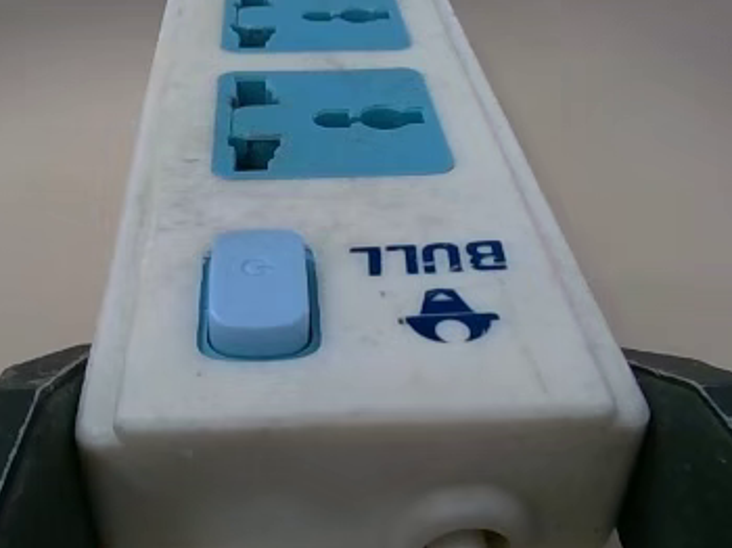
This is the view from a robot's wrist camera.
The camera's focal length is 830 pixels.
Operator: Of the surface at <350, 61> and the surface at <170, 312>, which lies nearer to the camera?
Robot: Of the two, the surface at <350, 61> and the surface at <170, 312>, the one nearest the camera is the surface at <170, 312>.
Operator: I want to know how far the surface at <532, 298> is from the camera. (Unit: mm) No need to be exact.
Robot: Along the camera's viewing axis, the surface at <532, 298> is 91 millimetres out.
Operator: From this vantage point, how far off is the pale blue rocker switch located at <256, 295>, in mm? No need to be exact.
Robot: Along the camera's viewing axis, the pale blue rocker switch located at <256, 295> is 84 millimetres out.
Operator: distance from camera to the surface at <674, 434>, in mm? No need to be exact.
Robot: The surface at <674, 434> sits 80 millimetres from the camera.
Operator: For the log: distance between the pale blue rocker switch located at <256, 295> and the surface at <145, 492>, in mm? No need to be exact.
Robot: The surface at <145, 492> lies at a distance from the pale blue rocker switch located at <256, 295> of about 22 millimetres.
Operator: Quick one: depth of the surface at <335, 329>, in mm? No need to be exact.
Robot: The surface at <335, 329> appears at a camera distance of 86 millimetres.
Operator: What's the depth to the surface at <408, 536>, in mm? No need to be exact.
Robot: The distance between the camera and the surface at <408, 536> comes out to 83 millimetres.
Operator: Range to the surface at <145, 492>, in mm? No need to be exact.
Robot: From the viewpoint of this photo, the surface at <145, 492> is 78 millimetres away.
